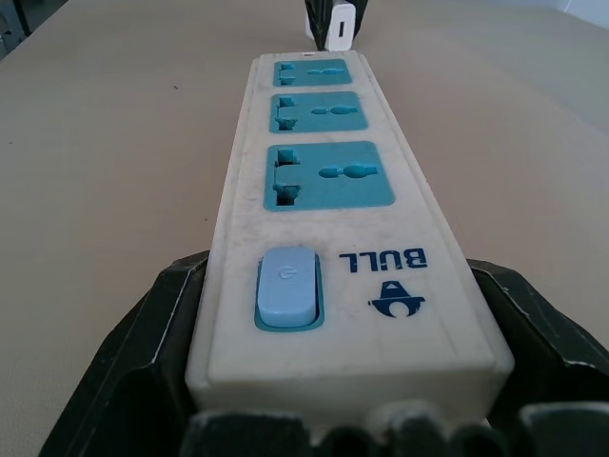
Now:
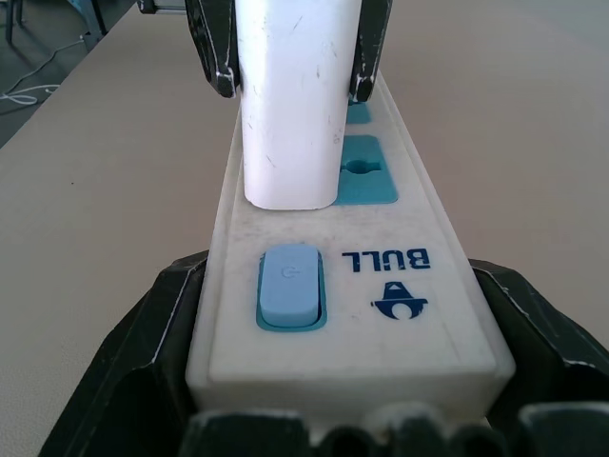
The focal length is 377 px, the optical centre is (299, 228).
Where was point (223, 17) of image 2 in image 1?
moved
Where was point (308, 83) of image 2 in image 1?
moved
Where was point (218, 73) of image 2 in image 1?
moved
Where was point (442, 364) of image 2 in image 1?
moved
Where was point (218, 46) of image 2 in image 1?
moved
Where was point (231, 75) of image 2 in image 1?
moved
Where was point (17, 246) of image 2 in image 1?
out of view
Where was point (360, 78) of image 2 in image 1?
moved
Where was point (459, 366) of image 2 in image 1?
moved
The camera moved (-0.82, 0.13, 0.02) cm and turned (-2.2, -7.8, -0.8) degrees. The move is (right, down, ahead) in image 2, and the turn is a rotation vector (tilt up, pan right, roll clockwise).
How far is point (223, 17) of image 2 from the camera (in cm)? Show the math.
Match in image 1: it moved, so can't triangulate
Depth ~ 6.9 cm
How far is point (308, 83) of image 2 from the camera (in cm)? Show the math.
Match in image 1: it moved, so can't triangulate
Depth ~ 7.1 cm
